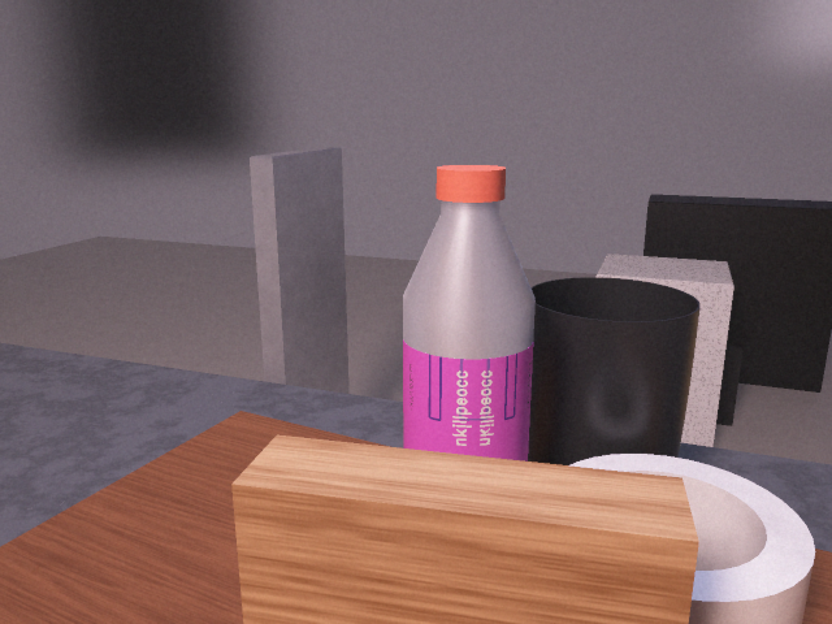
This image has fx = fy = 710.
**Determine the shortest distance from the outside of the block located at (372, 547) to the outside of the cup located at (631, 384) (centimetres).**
12.7 cm

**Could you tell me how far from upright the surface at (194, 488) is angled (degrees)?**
90 deg

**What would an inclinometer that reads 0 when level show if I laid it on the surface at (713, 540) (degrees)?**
90 deg

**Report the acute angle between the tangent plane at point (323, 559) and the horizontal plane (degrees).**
90 deg

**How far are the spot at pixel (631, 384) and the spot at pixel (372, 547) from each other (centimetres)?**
18.6 cm

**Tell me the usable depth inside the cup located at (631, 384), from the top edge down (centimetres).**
10.9 cm

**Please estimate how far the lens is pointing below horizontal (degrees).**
17 deg

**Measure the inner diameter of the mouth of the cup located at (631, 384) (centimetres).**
9.0 cm

